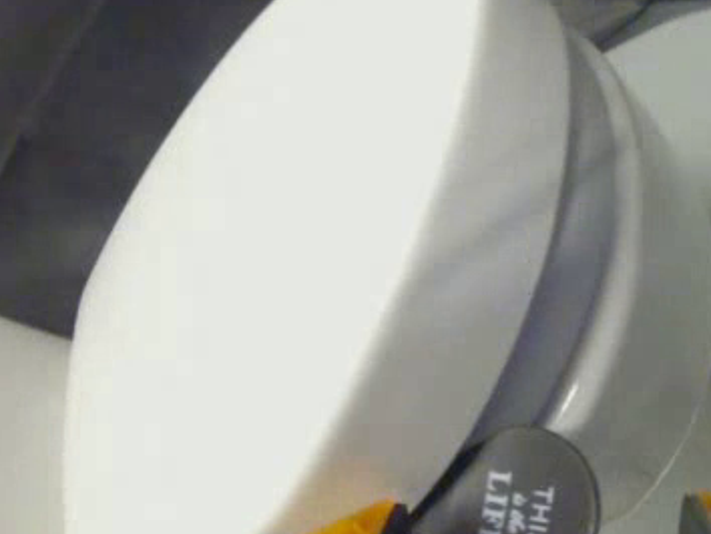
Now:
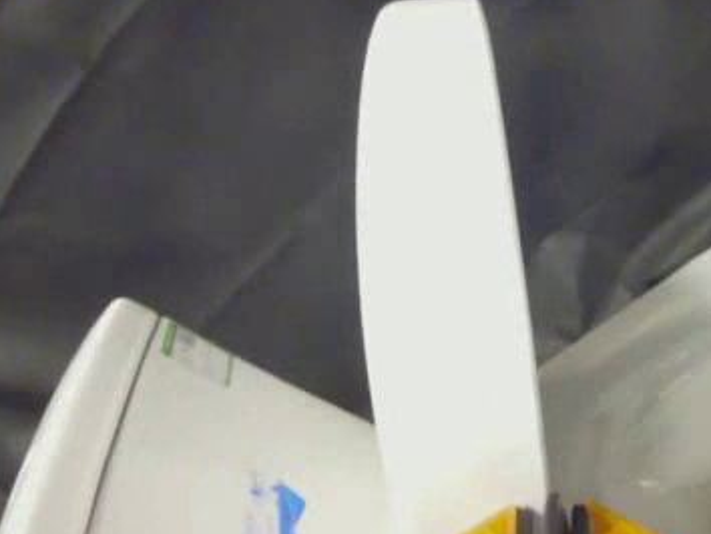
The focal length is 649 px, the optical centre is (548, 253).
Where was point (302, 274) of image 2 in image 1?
[29, 196]
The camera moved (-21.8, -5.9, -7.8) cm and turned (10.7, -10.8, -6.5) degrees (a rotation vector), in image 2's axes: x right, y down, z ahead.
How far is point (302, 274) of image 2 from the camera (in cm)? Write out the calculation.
In image 1: (29, 196)
Lens distortion: too large to triangulate
Estimated depth ≈ 88.7 cm
